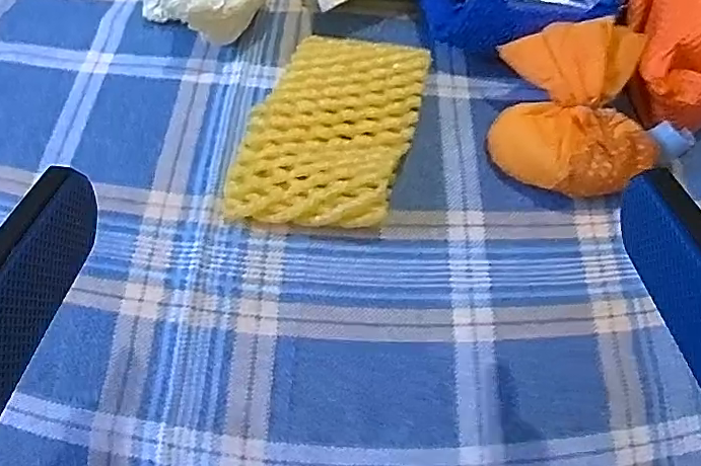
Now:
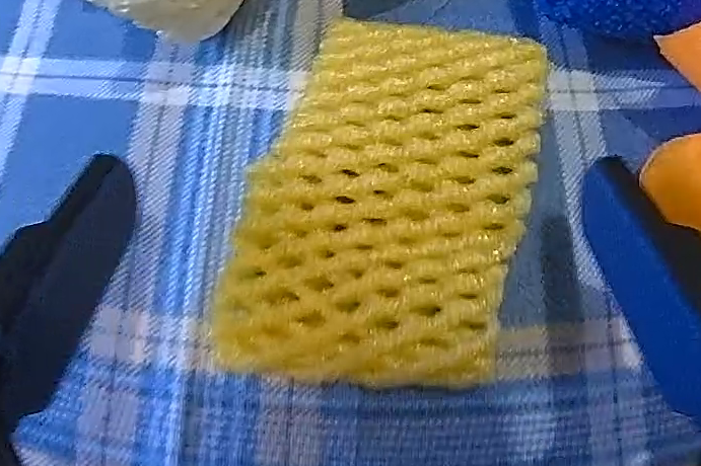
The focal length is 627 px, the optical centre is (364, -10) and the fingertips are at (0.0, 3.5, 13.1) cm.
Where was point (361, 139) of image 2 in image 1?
[315, 97]
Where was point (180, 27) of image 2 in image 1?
[214, 32]
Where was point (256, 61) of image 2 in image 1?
[256, 61]
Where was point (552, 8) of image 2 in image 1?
[439, 33]
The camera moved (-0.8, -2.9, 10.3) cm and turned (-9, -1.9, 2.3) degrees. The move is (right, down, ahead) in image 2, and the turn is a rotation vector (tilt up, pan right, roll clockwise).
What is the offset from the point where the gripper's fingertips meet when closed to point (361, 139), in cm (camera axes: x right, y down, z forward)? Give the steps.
Match in image 1: (315, 97)
Lens distortion: small
With the camera's turn undone = (315, 97) rotated by (9, 1.9, -2.3) degrees = (339, -1)
Parallax in y = -1 - 139 = -140 px
Pixels from centre = -1 - (-10) = 9 px
Depth = (focal length * move down - pixels from centre * move ahead) / parallax = (627 * (-2.9) - 9 * 10.3) / (-140) = (-1818.3 - 92.7) / (-140) = -1911 / (-140) = 13.7 cm
Right of the camera = (x - centre x) * depth / focal length = (361 - 364) * 13.7 / 627 = -0.1 cm
Down from the camera = (y - centre y) * depth / focal length = (139 - (-10)) * 13.7 / 627 = 3.3 cm
Offset = (right, down, depth) - fingertips = (-0.1, 3.3, 13.7) - (0.0, 3.5, 13.1) = (-0.1, -0.2, 0.6) cm
Between the fingers? maybe
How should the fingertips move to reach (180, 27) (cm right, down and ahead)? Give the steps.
Match in image 1: (214, 32)
Lens distortion: small
With the camera's turn undone = (214, 32) rotated by (9, 1.9, -2.3) degrees = (236, -61)
Parallax in y = -61 - 27 = -88 px
Pixels from centre = -61 - (-10) = -51 px
Depth = (focal length * move down - pixels from centre * move ahead) / parallax = (627 * (-2.9) - (-51) * 10.3) / (-88) = (-1818.3 - (-525.3)) / (-88) = -1293 / (-88) = 14.7 cm
Right of the camera ≈ -4.5 cm
Down from the camera ≈ 0.9 cm
Offset = (right, down, depth) - fingertips = (-4.5, 0.9, 14.7) - (0.0, 3.5, 13.1) = (-4.5, -2.6, 1.6) cm
Between the fingers? no
